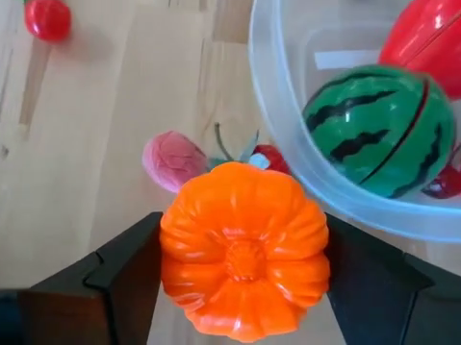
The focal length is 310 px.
toward the red pepper, the camera-relative depth direction for the orange toy pumpkin: farther
camera-frame move from the orange toy pumpkin seen at (243, 250) to the striped watermelon seen at (379, 120): 0.053m to the right, 0.042m up and 0.028m forward
Moving the red pepper over to the orange toy pumpkin requires a horizontal shift in the frame to the left.
The answer for where the red pepper is vertically in the image relative to the orange toy pumpkin is up.
